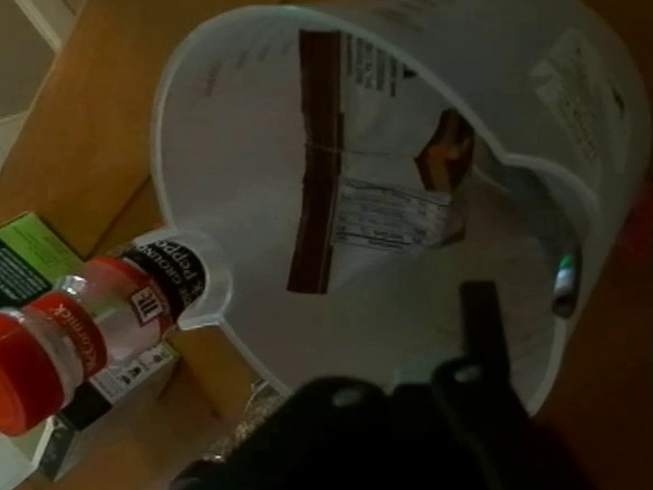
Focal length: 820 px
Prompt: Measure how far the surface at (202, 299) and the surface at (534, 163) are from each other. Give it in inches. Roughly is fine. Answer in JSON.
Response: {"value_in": 5}

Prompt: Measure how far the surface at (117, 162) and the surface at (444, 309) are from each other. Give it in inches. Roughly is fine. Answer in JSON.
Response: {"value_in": 10}

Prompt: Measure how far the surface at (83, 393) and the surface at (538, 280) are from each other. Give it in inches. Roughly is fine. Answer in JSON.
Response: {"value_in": 12}

